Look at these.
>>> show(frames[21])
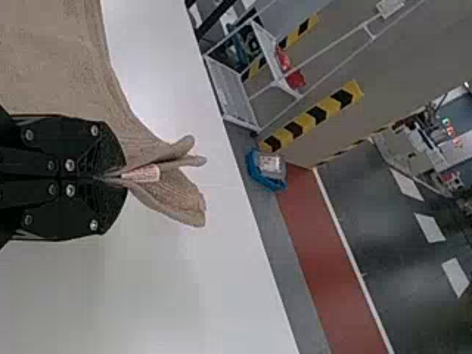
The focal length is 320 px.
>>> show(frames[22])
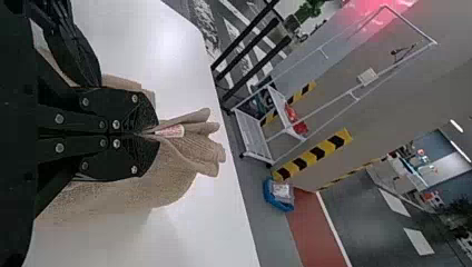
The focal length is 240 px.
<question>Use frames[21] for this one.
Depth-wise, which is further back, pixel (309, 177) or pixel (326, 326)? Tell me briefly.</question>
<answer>pixel (309, 177)</answer>
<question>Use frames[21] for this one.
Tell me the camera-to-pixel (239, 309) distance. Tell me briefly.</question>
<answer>Maybe 0.35 metres.</answer>
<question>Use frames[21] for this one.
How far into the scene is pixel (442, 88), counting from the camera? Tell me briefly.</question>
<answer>Roughly 2.25 metres.</answer>
